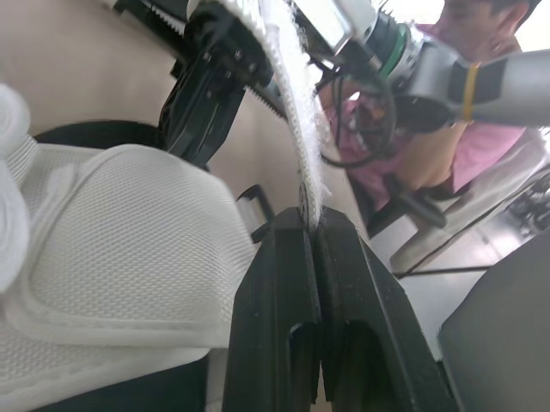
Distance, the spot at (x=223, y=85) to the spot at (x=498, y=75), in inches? approximately 10.3 inches
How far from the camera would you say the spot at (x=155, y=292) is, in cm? approximately 10.4 centimeters
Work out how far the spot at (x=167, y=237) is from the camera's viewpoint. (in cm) approximately 11.6 centimeters
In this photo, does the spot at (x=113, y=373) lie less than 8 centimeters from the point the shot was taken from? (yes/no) no
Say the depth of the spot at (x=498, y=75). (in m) approximately 0.300 meters
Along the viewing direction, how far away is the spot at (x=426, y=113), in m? approximately 0.326 meters
